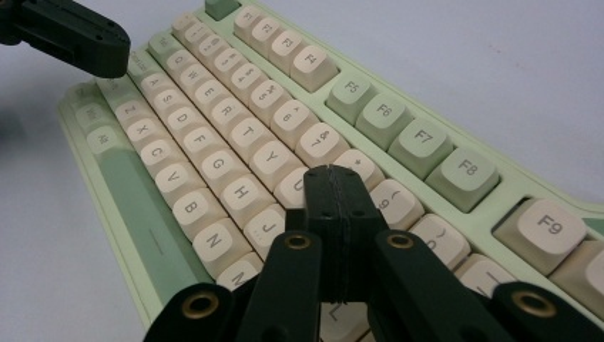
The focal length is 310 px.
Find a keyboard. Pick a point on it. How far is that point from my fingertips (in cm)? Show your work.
Where the fingertips would meet: pixel (325, 188), depth ~ 11.2 cm
Keyboard: pixel (242, 106), depth ~ 14.8 cm
Ahead = object depth - fingertip depth = 14.8 - 11.2 = 3.6 cm
Right of the fingertips ~ -3.7 cm
Down from the fingertips ~ -3.7 cm
Distance = sqrt(ahead**2 + right**2 + down**2) = sqrt(3.6**2 + (-3.7)**2 + (-3.7)**2) = 6.4 cm
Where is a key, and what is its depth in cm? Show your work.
Pixel: (542, 231)
Opposite edges: (521, 257), (561, 207)
Size in pixels = sqrt((561 - 521)**2 + (257 - 207)**2) = 64 px
Real size ~ 1.9 cm
Distance from the camera = focal length * real size / size in pixels = 310 * 1.9 / 64 = 9.2 cm
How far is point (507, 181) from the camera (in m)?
0.107
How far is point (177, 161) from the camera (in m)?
0.139
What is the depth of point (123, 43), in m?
0.143
